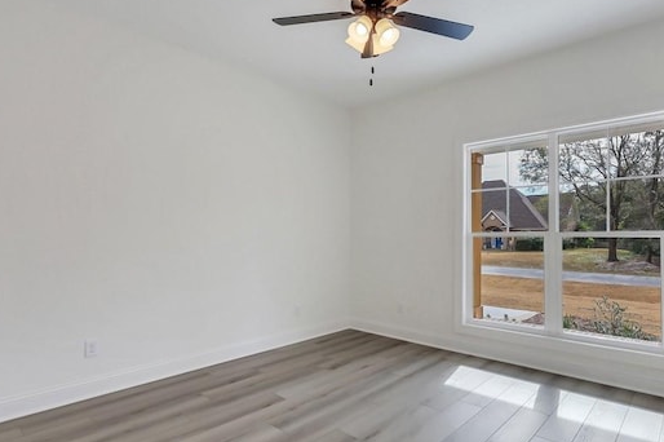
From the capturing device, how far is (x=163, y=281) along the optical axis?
3.47 m

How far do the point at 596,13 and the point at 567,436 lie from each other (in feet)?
9.73

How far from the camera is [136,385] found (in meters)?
3.23

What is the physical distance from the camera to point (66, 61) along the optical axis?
9.97ft

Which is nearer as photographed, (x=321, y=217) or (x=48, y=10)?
(x=48, y=10)

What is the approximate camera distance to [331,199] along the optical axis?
16.4 feet

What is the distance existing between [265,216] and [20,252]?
2055 millimetres

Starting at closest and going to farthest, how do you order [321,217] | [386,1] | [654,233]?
1. [386,1]
2. [654,233]
3. [321,217]

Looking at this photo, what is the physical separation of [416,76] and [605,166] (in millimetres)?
1981

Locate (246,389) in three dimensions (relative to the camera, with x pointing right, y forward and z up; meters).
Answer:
(-0.68, 3.12, -1.35)

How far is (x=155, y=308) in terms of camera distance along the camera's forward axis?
341 cm

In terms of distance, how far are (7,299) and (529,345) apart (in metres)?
4.11

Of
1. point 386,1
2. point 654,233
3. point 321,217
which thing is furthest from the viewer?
point 321,217

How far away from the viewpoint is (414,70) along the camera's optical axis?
3949 mm

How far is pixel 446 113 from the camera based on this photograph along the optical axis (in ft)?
14.0

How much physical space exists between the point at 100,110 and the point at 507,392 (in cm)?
384

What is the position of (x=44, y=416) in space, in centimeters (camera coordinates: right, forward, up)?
(-193, 272, -132)

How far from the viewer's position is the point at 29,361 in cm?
279

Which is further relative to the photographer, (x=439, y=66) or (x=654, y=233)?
(x=439, y=66)

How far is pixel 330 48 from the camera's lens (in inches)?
140

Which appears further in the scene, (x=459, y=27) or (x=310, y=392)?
(x=310, y=392)

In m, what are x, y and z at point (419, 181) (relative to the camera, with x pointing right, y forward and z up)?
(1.02, 4.50, 0.45)

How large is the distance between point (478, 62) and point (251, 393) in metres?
3.57
